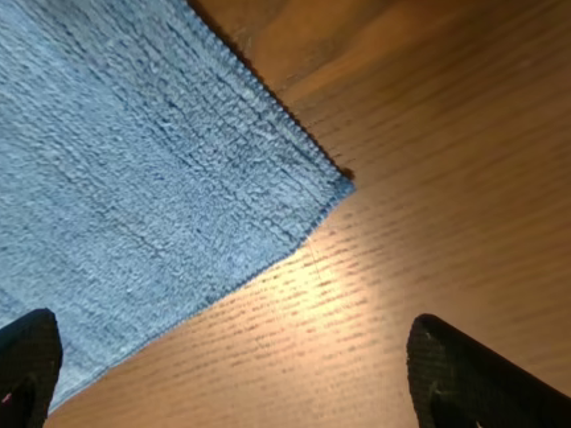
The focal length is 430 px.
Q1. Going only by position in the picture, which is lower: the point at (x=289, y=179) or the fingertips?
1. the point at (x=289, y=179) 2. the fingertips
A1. 2

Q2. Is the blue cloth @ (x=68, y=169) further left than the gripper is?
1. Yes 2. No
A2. 1

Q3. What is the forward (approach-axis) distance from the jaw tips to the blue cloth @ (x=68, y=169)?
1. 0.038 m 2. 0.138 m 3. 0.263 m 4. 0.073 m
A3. 4

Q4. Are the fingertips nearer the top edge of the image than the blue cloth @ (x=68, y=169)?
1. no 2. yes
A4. 1

